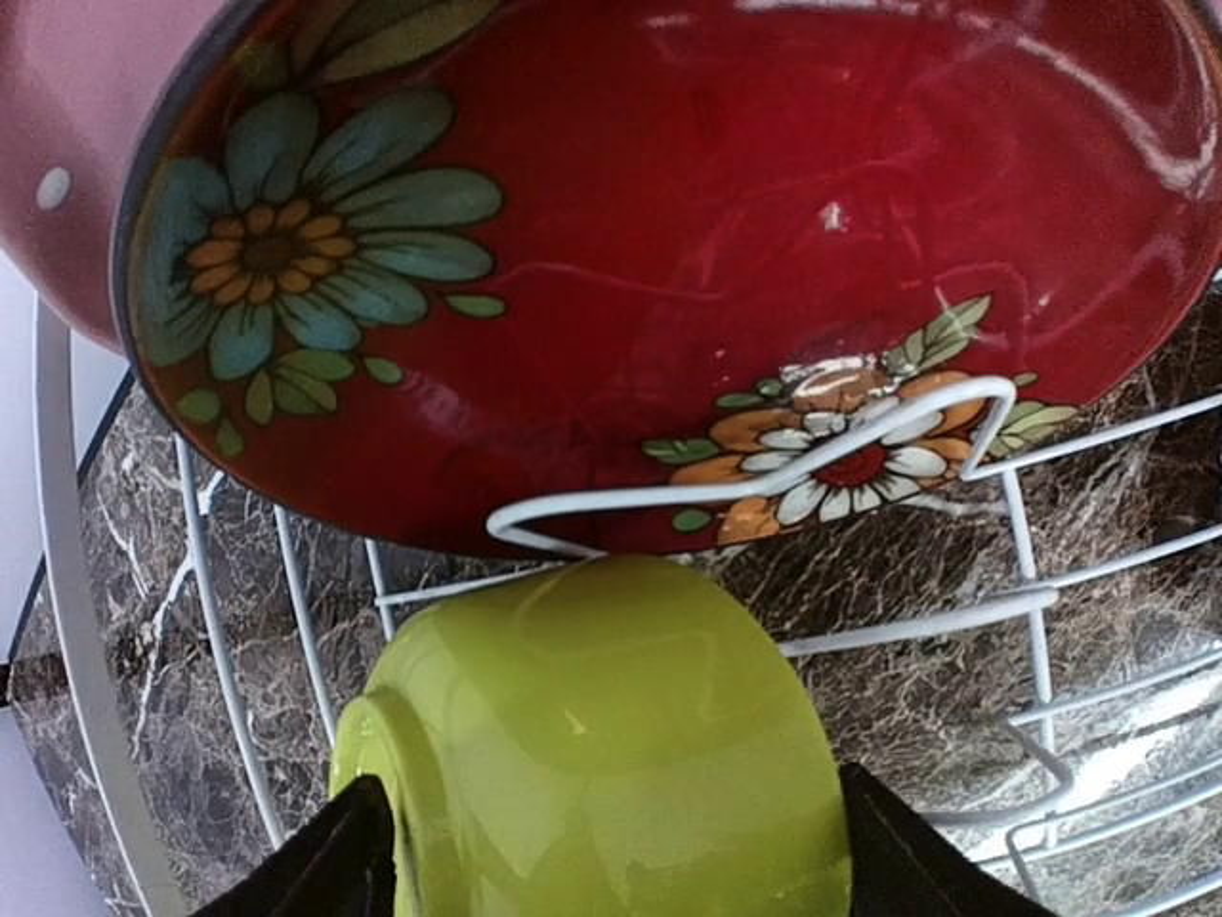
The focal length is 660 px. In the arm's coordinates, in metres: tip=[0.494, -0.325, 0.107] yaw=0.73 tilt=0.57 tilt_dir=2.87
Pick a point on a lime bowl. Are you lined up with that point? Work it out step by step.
Lime bowl: pixel (602, 726)
Where the gripper would land: (610, 808)
Gap right in the picture ≈ 0.003 m
Gap up in the picture ≈ 0.019 m
Picture right, in the arm's axes = (cos(yaw), sin(yaw)) = (cos(0.73), sin(0.73)) = (0.745, 0.667)
Picture up, in the arm's axes = (-sin(yaw), cos(yaw)) = (-0.667, 0.745)
Move = gap right × picture right + gap up × picture up = 0.003 × (0.745, 0.667) + 0.019 × (-0.667, 0.745) = (-0.010, 0.016) m
Target = tip + move = (0.494, -0.325) + (-0.010, 0.016) = (0.484, -0.309) m
Length of the move = √((-0.010)² + 0.016²) = 0.019 m
Lined up (within 0.02 m)? 0.019 < 0.02, so yes
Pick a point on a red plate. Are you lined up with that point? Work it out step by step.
Red plate: pixel (669, 230)
Where the gripper would land: (610, 808)
Gap right in the picture ≈ 0.015 m
Gap up in the picture ≈ 0.079 m
Picture right, in the arm's axes = (cos(yaw), sin(yaw)) = (cos(0.73), sin(0.73)) = (0.745, 0.667)
Picture up, in the arm's axes = (-sin(yaw), cos(yaw)) = (-0.667, 0.745)
Move = gap right × picture right + gap up × picture up = 0.015 × (0.745, 0.667) + 0.079 × (-0.667, 0.745) = (-0.042, 0.069) m
Target = tip + move = (0.494, -0.325) + (-0.042, 0.069) = (0.452, -0.256) m
Length of the move = √((-0.042)² + 0.069²) = 0.081 m
Lined up (within 0.02 m)? 0.081 ≥ 0.02, so no
